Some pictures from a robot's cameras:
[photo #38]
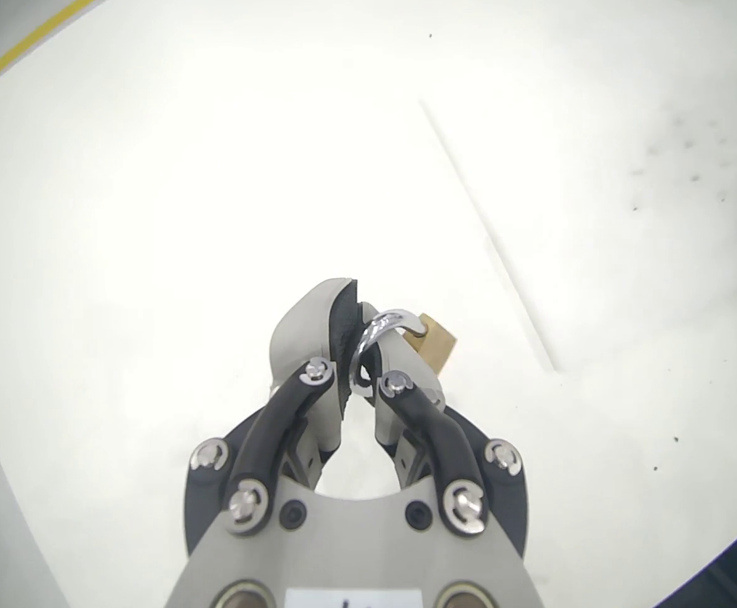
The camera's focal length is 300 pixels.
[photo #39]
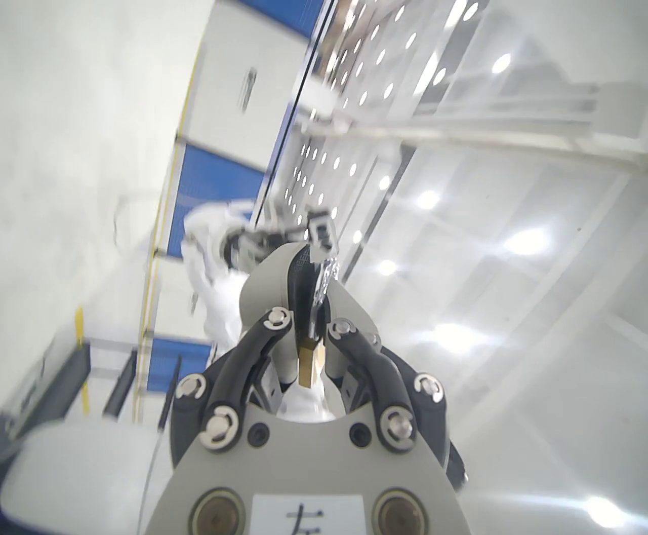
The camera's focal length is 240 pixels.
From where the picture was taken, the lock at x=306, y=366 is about 112 millimetres away.
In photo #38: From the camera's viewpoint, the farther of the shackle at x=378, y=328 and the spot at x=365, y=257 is the spot at x=365, y=257.
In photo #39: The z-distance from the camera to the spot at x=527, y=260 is 3243 millimetres.
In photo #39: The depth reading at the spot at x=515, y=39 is 3022 millimetres.
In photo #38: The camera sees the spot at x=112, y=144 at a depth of 207 millimetres.
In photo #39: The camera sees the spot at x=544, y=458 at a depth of 2764 millimetres.
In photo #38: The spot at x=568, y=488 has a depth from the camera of 174 millimetres.
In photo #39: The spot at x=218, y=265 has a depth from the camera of 340 millimetres.
